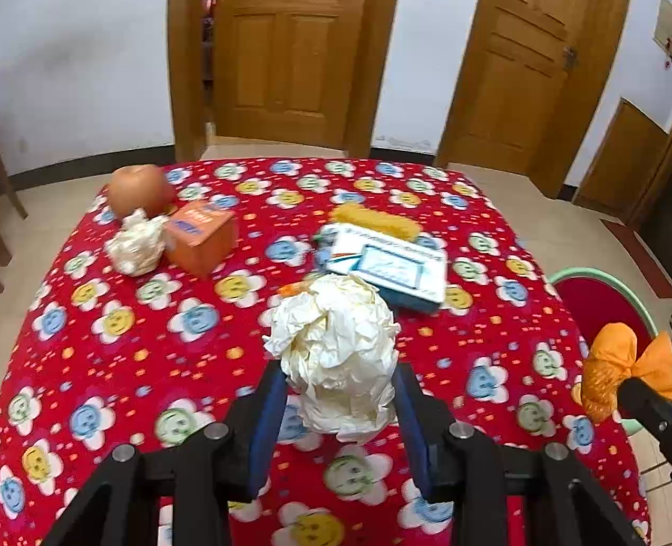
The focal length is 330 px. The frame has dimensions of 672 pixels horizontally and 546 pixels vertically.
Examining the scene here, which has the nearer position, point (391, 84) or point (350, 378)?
point (350, 378)

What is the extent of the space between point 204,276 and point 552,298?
343 millimetres

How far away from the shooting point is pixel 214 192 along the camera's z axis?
13.99 inches

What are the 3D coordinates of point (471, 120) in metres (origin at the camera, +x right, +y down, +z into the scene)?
(0.782, -0.893, 1.622)

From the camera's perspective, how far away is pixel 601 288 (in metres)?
0.358

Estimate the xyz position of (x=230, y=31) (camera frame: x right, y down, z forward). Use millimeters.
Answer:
(-557, -1266, 1279)

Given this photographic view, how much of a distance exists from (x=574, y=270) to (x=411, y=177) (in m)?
0.268

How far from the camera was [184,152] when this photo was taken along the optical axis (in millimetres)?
1423

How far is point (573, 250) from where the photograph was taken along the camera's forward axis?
1.387 meters

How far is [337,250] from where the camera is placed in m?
0.238

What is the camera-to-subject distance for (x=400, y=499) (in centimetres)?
15.3

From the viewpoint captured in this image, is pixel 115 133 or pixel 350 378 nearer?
pixel 350 378

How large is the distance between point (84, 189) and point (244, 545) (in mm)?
1842

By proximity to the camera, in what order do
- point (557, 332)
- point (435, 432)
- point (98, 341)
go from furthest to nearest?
1. point (557, 332)
2. point (98, 341)
3. point (435, 432)

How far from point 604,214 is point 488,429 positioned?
8.623 feet

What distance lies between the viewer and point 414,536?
0.449 ft

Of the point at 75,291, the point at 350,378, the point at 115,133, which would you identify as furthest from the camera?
the point at 115,133

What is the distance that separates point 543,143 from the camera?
171.5 cm

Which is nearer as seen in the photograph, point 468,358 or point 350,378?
point 350,378

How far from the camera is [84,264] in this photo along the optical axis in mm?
252

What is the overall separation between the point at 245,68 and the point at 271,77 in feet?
0.513

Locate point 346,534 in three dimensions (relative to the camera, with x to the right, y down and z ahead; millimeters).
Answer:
(5, 144, 137)

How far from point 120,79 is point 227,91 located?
2.048ft
